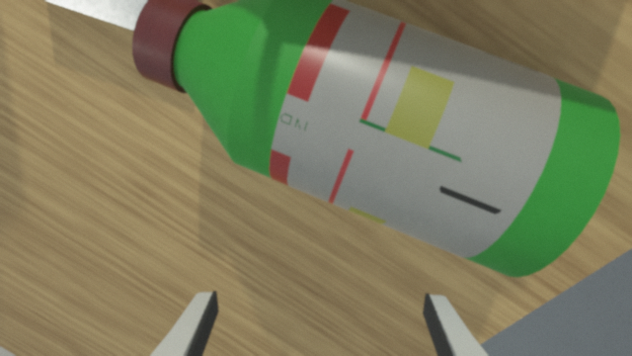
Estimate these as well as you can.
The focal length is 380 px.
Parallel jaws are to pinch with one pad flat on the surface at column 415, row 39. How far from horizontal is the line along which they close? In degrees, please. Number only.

17

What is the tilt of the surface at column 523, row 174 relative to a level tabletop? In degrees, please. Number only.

23

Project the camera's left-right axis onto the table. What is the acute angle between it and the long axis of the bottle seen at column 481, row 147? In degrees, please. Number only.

17

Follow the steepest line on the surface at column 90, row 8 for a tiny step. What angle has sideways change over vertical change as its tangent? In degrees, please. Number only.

90

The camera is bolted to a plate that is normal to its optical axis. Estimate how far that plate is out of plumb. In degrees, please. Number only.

58

